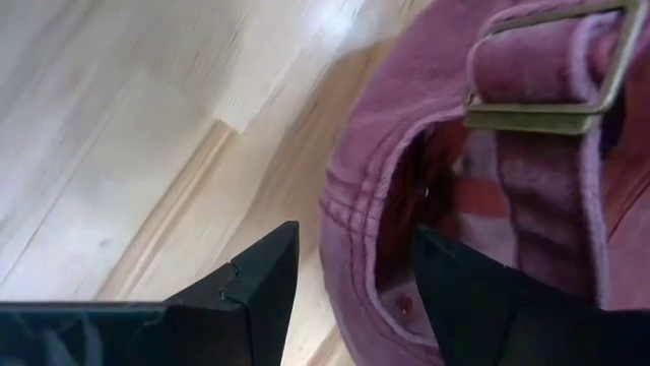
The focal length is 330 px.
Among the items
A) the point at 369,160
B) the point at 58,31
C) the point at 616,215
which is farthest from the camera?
the point at 616,215

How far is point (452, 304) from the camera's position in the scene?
0.079 m

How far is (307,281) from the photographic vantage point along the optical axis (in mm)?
156

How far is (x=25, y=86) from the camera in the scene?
0.364 feet

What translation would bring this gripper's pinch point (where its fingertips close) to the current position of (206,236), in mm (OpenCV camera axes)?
(-61, 2, 29)

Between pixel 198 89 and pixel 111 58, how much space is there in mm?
31

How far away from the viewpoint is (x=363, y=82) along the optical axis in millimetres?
144

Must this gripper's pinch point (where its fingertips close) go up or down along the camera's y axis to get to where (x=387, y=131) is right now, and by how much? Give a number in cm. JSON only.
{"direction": "up", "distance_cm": 3.3}

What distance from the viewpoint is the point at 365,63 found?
0.143 metres

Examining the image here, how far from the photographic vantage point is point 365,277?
0.089 meters

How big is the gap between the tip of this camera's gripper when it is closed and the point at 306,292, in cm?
6.1

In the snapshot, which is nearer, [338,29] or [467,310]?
[467,310]

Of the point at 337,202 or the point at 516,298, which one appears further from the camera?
the point at 337,202

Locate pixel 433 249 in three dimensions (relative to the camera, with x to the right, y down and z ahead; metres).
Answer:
(0.028, 0.017, 0.088)

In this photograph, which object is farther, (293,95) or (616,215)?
(616,215)

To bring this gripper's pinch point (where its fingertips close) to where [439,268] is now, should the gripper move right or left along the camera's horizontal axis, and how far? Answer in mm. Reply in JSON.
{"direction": "right", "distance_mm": 19}

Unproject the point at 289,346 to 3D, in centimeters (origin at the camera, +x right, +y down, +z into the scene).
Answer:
(-1.8, 7.9, 16.1)

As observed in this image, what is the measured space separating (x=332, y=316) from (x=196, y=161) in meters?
0.099

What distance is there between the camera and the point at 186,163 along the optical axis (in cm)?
13.0

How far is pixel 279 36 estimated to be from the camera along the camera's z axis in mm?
131

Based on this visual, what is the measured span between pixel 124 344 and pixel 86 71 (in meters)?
0.117

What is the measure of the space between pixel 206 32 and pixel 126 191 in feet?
0.224

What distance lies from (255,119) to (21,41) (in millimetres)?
79

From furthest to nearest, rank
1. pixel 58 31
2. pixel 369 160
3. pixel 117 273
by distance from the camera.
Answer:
1. pixel 117 273
2. pixel 58 31
3. pixel 369 160

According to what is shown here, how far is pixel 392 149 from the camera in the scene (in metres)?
0.082

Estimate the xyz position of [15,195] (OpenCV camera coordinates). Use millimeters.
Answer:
(-111, 3, 116)

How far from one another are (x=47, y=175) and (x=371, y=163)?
0.384 feet
